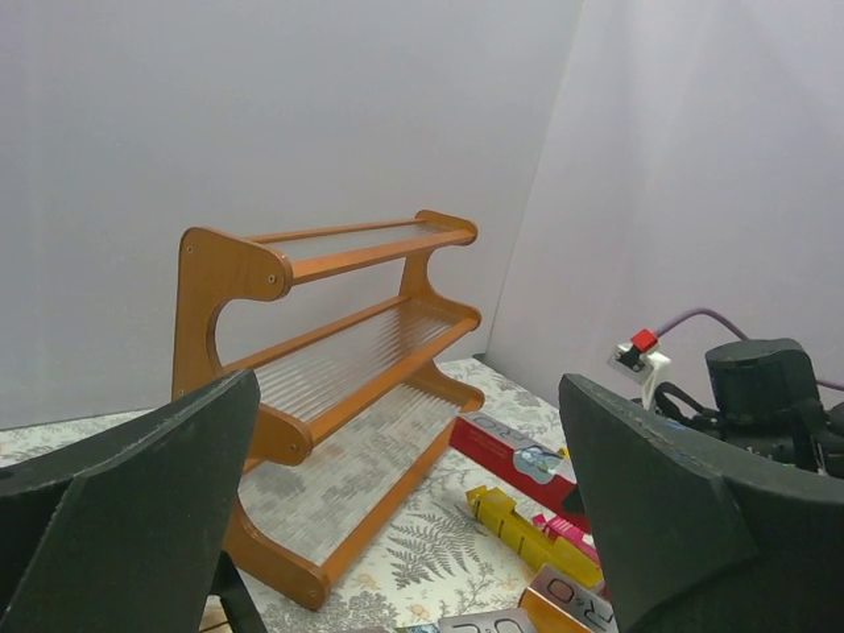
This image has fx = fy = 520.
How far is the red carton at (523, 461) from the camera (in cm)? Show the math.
Physical size ≈ 14.5 cm
Edges: (456, 419), (572, 492)
Size in the image = sqrt((572 - 456)^2 + (492 - 419)^2) = 137 px
Distance = focal length * physical size / size in the image = 520 * 14.5 / 137 = 55.0 cm
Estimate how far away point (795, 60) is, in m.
0.693
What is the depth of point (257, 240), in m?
0.483
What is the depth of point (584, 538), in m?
0.577
